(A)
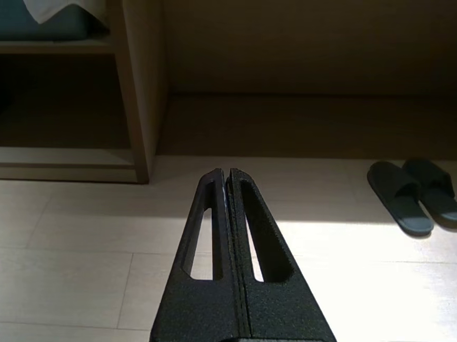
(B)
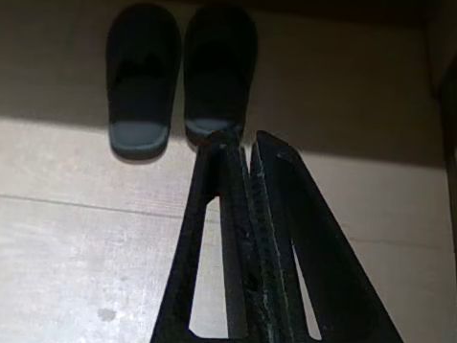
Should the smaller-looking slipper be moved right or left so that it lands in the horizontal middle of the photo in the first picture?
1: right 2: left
2

